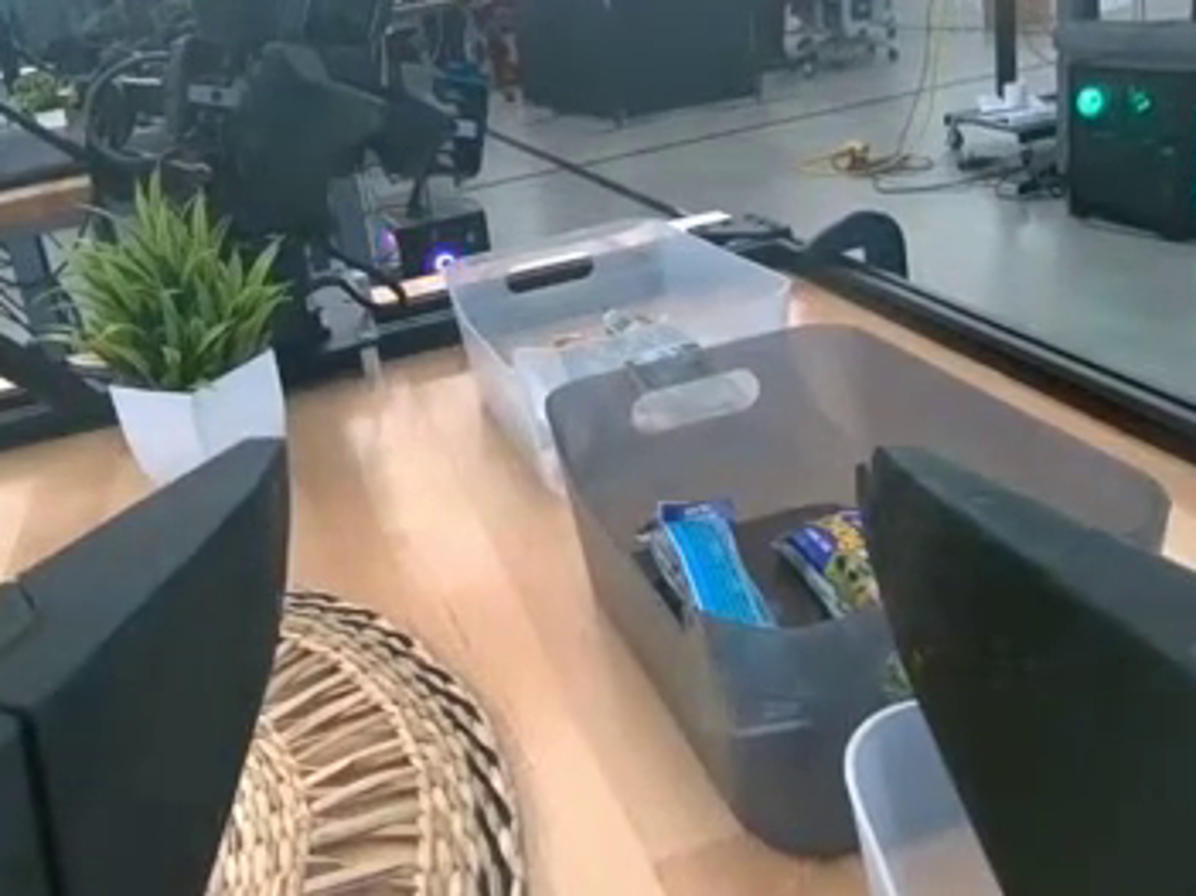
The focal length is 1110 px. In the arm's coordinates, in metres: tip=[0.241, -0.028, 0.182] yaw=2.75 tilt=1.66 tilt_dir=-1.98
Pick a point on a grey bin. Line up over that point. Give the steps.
Grey bin: pixel (775, 693)
Going straight down, the gripper lands: below the picture
Offset right in the picture ≈ 0.042 m
Offset up in the picture ≈ 0.153 m
Picture right, in the arm's axes = (cos(yaw), sin(yaw)) = (cos(2.75), sin(2.75)) = (-0.924, 0.382)
Picture up, in the arm's axes = (-sin(yaw), cos(yaw)) = (-0.382, -0.924)
Move = offset right × picture right + offset up × picture up = 0.042 × (-0.924, 0.382) + 0.153 × (-0.382, -0.924) = (-0.097, -0.125) m
Target = tip + move = (0.241, -0.028) + (-0.097, -0.125) = (0.144, -0.153) m
Length of the move = √((-0.097)² + (-0.125)²) = 0.158 m
Lined up before the move (within 0.02 m)? 0.158 ≥ 0.02, so no
